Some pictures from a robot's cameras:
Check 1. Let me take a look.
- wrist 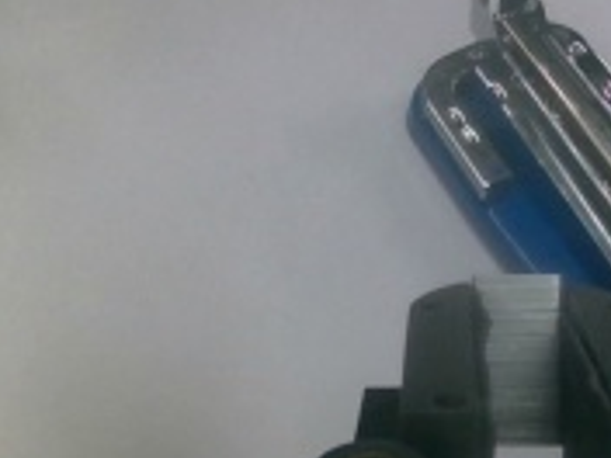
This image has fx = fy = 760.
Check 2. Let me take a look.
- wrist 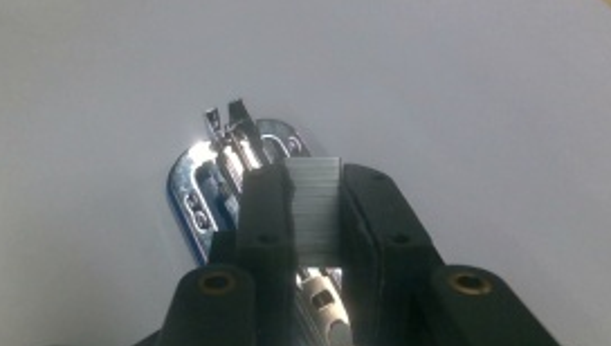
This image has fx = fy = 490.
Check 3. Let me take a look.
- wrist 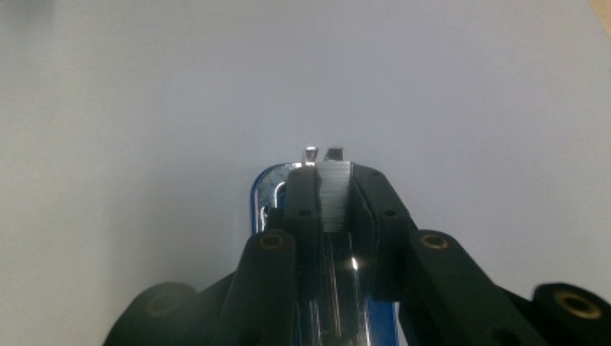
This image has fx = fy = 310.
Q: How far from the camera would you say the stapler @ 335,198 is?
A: 9.5 cm.
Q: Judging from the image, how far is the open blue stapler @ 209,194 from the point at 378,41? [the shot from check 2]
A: 11.4 cm.
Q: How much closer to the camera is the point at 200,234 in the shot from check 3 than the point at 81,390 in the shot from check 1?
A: 6.2 cm.
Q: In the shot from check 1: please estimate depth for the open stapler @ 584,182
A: 17.7 cm.
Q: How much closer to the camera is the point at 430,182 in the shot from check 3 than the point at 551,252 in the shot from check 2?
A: 3.5 cm.
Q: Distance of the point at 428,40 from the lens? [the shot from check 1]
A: 24.4 cm.
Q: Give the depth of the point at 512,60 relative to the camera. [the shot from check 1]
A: 19.4 cm.
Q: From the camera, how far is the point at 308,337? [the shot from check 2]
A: 14.5 cm.
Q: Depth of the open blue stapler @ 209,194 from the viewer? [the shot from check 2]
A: 17.4 cm.
